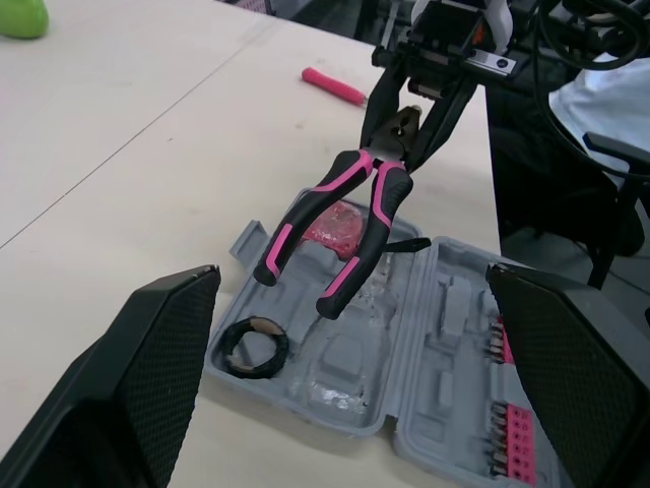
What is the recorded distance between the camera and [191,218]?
0.356 metres

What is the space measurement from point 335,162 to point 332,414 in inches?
6.19

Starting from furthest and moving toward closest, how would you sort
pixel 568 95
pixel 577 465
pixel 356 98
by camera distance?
1. pixel 568 95
2. pixel 356 98
3. pixel 577 465

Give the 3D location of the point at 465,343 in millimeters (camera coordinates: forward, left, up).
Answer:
(300, -107, -74)

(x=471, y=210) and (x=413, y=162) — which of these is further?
(x=471, y=210)

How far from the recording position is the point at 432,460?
23.1 centimetres

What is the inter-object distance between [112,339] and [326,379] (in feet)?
0.721

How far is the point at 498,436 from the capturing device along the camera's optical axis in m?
0.254

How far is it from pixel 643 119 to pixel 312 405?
0.991 meters

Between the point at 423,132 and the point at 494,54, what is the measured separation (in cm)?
7.1

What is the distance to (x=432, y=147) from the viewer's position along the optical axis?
10.53 inches

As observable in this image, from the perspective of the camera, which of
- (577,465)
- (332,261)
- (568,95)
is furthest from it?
(568,95)

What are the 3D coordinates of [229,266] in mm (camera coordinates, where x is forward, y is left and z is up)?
(322, 76, -17)

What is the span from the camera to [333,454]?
24.1cm

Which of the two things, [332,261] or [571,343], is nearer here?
[571,343]

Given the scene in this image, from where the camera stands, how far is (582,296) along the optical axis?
72 millimetres

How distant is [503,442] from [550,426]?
207 mm

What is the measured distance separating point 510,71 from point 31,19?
58.9cm

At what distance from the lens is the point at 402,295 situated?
323mm

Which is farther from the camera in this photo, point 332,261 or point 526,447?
point 332,261

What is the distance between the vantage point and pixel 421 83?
0.276m

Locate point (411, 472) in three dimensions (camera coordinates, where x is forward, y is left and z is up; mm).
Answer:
(242, -54, -138)

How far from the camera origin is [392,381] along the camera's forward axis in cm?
26.6
